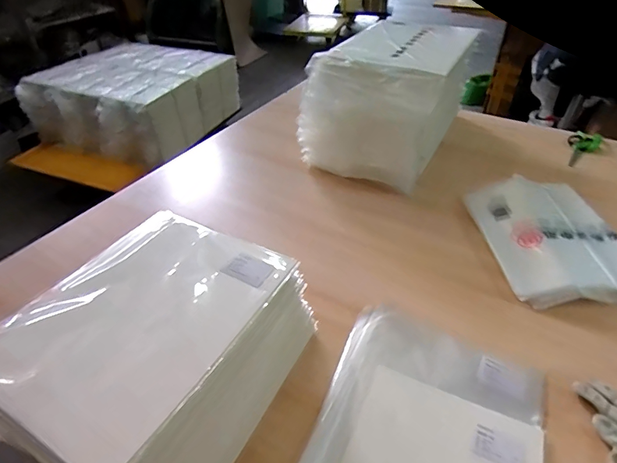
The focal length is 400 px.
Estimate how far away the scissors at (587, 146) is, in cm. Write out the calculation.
Edges: (568, 163), (603, 140)
Actual size across the view ≈ 10.5 cm
Size in the image = √((603 - 568)² + (163 - 140)²) = 42 px
Distance = focal length × actual size / size in the image = 400 × 10.5 / 42 = 100.0 cm
